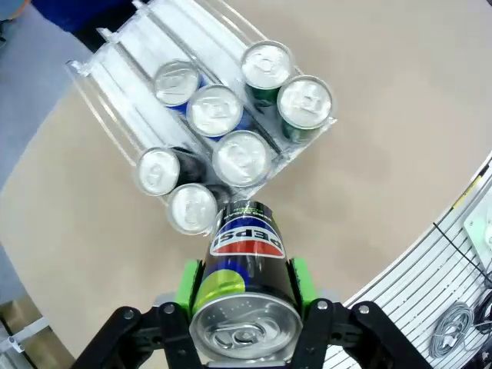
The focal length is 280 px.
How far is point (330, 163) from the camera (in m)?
0.38
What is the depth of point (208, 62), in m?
0.39
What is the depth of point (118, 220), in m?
0.42
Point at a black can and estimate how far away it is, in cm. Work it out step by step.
Pixel: (167, 168)
Edge pixels: (170, 148), (172, 190)
Size in pixels = √((172 - 170)² + (190 - 148)²) = 42 px
Actual size ≈ 4.4 cm
Depth = focal length × actual size / size in pixels = 280 × 4.4 / 42 = 29.3 cm
